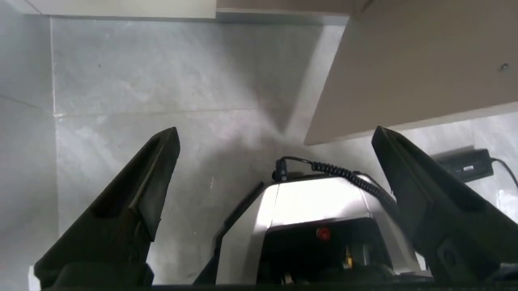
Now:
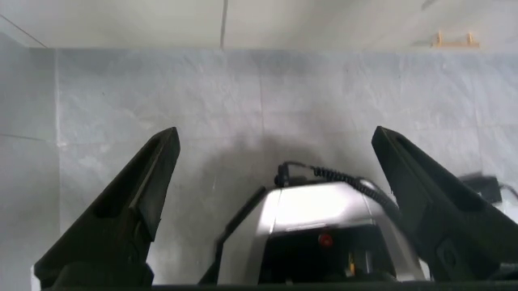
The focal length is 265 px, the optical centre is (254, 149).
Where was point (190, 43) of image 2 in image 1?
[185, 10]
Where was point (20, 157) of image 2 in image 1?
[17, 121]
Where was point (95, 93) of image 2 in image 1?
[92, 64]
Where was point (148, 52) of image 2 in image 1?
[144, 24]
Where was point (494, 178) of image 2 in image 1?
[486, 152]
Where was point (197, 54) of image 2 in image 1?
[192, 27]
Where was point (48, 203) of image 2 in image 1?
[45, 171]
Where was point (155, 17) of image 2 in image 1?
out of view
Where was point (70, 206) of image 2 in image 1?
[67, 176]
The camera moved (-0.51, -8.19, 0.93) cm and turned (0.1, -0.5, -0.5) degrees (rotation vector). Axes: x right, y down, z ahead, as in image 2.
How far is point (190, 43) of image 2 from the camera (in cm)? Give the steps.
In image 1: (185, 10)
Lens distortion: small
Corrected for the turn = (185, 10) rotated by (-0.1, 0.5, 0.5) degrees = (189, 10)
Disparity in y = 10 - 43 = -33 px
Pixels from centre = 10 - 149 = -139 px
Depth = (focal length * move down - pixels from centre * move ahead) / disparity = (265 * (-8.19) - (-139) * 0.93) / (-33) = (-2170.35 - (-129.27)) / (-33) = -2041.08 / (-33) = 61.9 cm
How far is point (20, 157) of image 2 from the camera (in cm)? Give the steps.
In image 1: (17, 121)
Lens distortion: small
Corrected for the turn = (17, 121) rotated by (-0.1, 0.5, 0.5) degrees = (21, 120)
Disparity in y = 120 - 157 = -37 px
Pixels from centre = 120 - 149 = -29 px
Depth = (focal length * move down - pixels from centre * move ahead) / disparity = (265 * (-8.19) - (-29) * 0.93) / (-37) = (-2170.35 - (-26.97)) / (-37) = -2143.38 / (-37) = 57.9 cm
